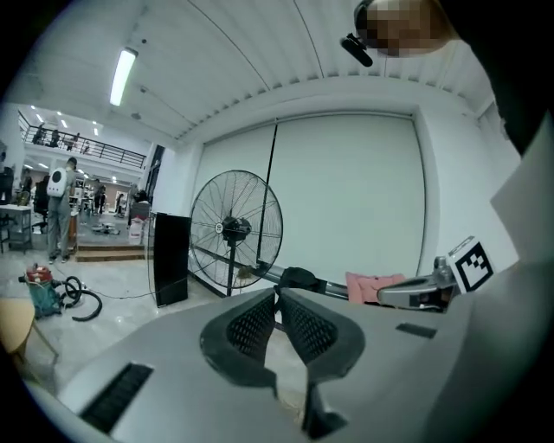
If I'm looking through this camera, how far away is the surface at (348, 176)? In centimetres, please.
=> 129 centimeters
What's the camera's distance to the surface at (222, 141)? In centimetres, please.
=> 236 centimeters
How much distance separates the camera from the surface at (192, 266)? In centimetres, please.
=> 204 centimeters
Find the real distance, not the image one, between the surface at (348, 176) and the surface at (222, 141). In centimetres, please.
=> 248 centimeters
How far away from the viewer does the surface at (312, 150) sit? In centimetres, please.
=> 149 centimeters
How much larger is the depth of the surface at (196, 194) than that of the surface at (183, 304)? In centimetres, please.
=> 130 centimeters
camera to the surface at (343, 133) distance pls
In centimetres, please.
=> 133 centimeters
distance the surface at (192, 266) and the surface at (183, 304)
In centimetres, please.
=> 84 centimeters
